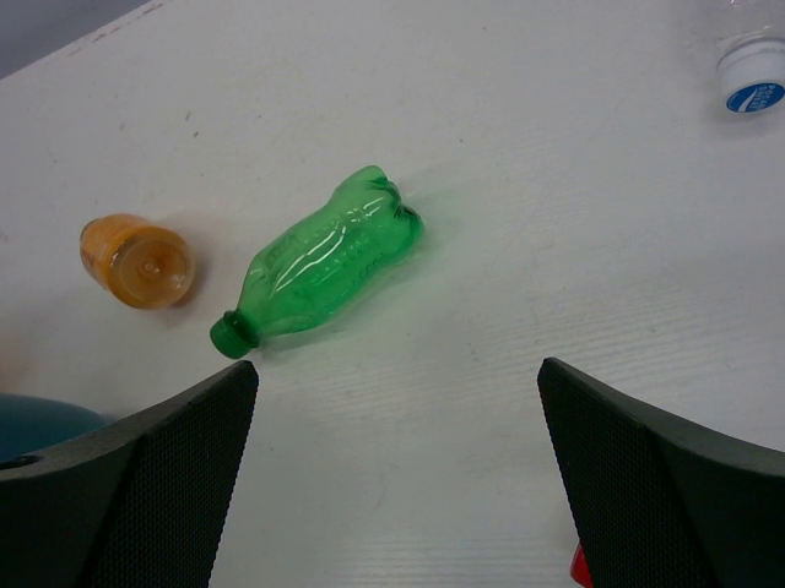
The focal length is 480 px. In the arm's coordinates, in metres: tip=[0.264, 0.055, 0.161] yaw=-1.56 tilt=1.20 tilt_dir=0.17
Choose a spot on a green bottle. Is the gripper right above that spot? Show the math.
Green bottle: at (328, 261)
Going straight down, the gripper lands at: (498, 400)
Offset right in the picture ≈ -0.092 m
Offset up in the picture ≈ 0.084 m
Picture right, in the arm's axes = (cos(yaw), sin(yaw)) = (cos(-1.56), sin(-1.56)) = (0.011, -1.000)
Picture up, in the arm's axes = (-sin(yaw), cos(yaw)) = (1.000, 0.011)
Move = offset right · picture right + offset up · picture up = -0.092 · (0.011, -1.000) + 0.084 · (1.000, 0.011) = (0.083, 0.093) m
Goal = tip + move = (0.264, 0.055) + (0.083, 0.093) = (0.347, 0.148) m
Length of the move = √(0.083² + 0.093²) = 0.125 m
Lined up (within 0.02 m)? 0.125 ≥ 0.02, so no
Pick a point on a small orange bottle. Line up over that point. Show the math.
Small orange bottle: at (139, 260)
Going straight down, the gripper lands at: (498, 400)
Offset right in the picture ≈ -0.240 m
Offset up in the picture ≈ 0.102 m
Picture right, in the arm's axes = (cos(yaw), sin(yaw)) = (cos(-1.56), sin(-1.56)) = (0.011, -1.000)
Picture up, in the arm's axes = (-sin(yaw), cos(yaw)) = (1.000, 0.011)
Move = offset right · picture right + offset up · picture up = -0.240 · (0.011, -1.000) + 0.102 · (1.000, 0.011) = (0.099, 0.241) m
Goal = tip + move = (0.264, 0.055) + (0.099, 0.241) = (0.363, 0.296) m
Length of the move = √(0.099² + 0.241²) = 0.261 m
Lined up before the move (within 0.02 m)? 0.261 ≥ 0.02, so no
